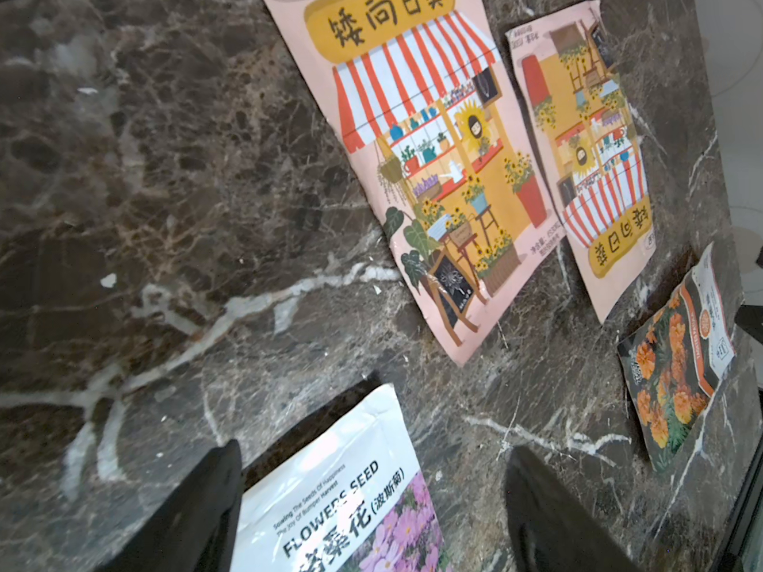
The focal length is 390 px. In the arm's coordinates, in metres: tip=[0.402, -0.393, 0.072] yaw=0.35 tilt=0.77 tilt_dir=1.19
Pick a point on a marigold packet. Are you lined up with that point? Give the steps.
Marigold packet: at (678, 353)
Spot straight below the gripper: (287, 406)
Offset right in the picture: about 0.339 m
Offset up in the picture: about -0.016 m, after correcting for the viewing angle (in raw pixels, the point is above the landing spot)
Picture right, in the arm's axes = (cos(yaw), sin(yaw)) = (cos(0.35), sin(0.35)) = (0.939, 0.343)
Picture up, in the arm's axes = (-sin(yaw), cos(yaw)) = (-0.343, 0.939)
Move = offset right * picture right + offset up * picture up = 0.339 * (0.939, 0.343) + (-0.016) * (-0.343, 0.939) = (0.324, 0.101) m
Target = tip + move = (0.402, -0.393) + (0.324, 0.101) = (0.726, -0.292) m
Length of the move = sqrt(0.324^2 + 0.101^2) = 0.339 m
Lined up (within 0.02 m)? 0.339 >= 0.02, so no
